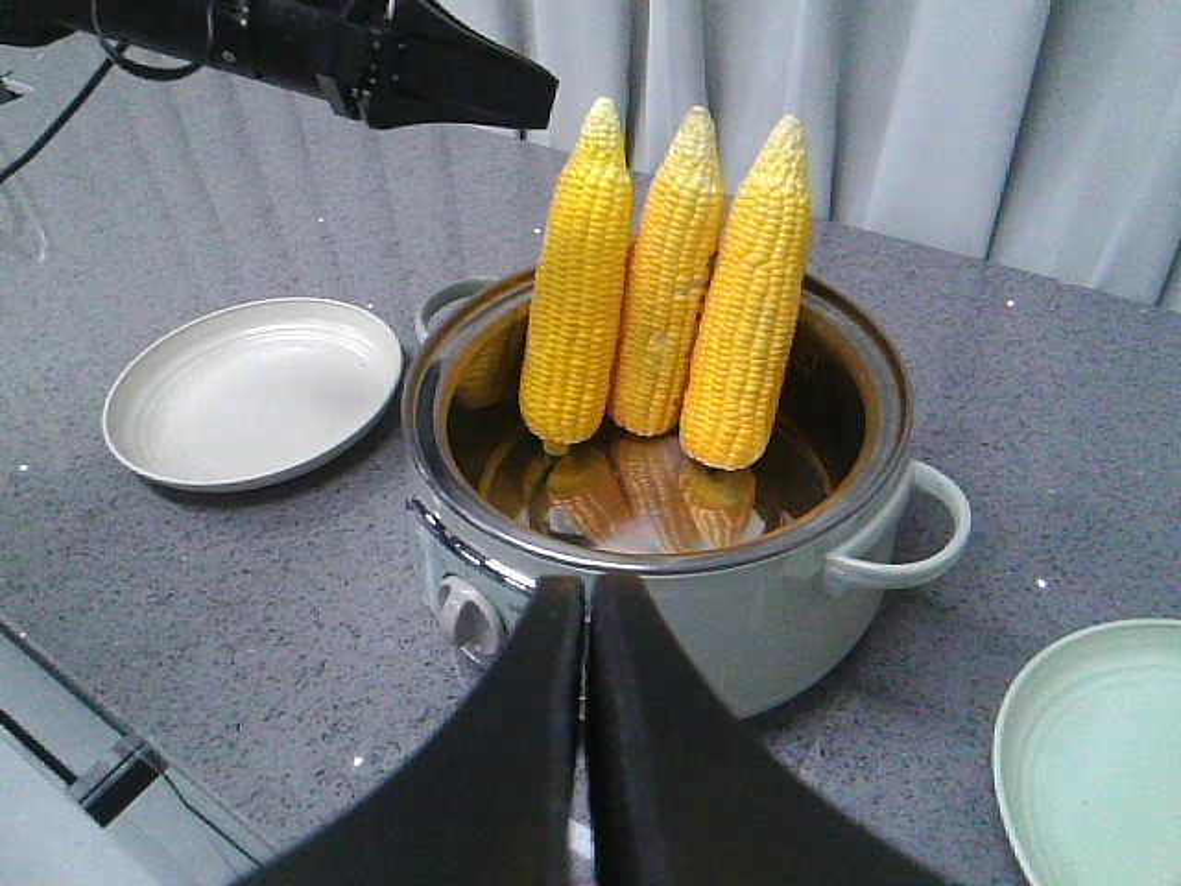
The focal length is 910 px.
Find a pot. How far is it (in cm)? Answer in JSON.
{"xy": [764, 567], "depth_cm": 35.1}
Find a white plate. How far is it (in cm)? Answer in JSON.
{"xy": [261, 388], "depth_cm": 65.5}
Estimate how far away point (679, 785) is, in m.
0.071
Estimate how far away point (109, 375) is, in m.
0.685
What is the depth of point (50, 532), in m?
0.569
